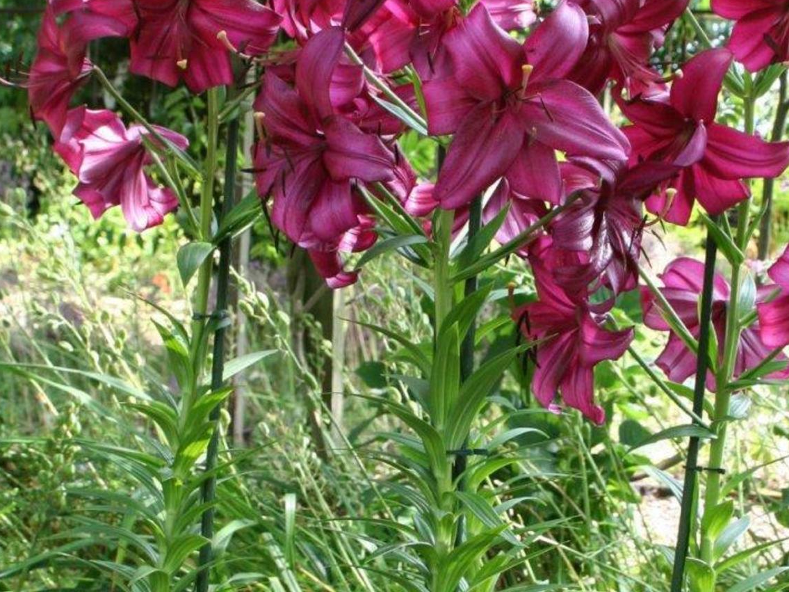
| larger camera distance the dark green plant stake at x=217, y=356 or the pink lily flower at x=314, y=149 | The dark green plant stake. |
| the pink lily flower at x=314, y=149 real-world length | 0.2 m. |
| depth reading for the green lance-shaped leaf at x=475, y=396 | 1.9 m. |
